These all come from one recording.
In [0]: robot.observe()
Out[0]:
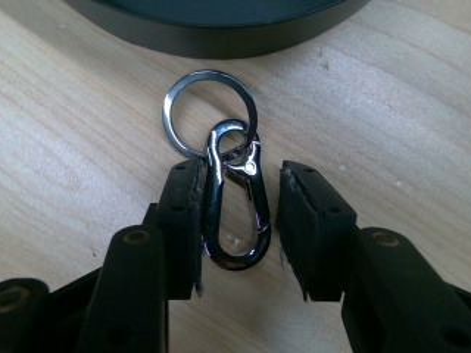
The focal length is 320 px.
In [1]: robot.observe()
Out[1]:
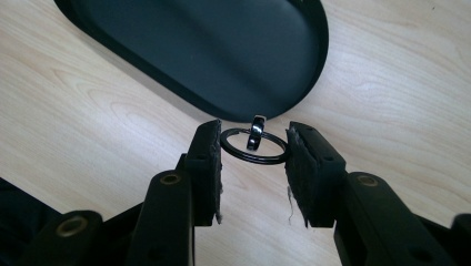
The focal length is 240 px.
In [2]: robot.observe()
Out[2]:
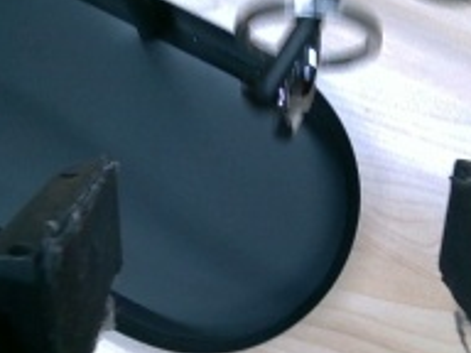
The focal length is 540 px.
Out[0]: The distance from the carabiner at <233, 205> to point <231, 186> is 8 mm.
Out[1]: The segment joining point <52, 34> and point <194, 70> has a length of 167 mm.
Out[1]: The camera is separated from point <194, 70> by 255 mm.
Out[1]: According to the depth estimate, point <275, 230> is 258 mm from the camera.
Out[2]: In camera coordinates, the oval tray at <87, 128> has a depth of 292 mm.
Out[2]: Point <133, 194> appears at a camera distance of 286 mm.
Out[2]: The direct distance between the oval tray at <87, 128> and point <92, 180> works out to 212 mm.
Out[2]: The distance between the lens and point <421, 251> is 281 mm.
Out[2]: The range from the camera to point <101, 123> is 292 mm.
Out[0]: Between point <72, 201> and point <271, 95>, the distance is 77 mm.
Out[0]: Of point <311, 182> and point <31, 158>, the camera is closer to point <311, 182>.
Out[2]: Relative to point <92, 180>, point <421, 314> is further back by 187 mm.
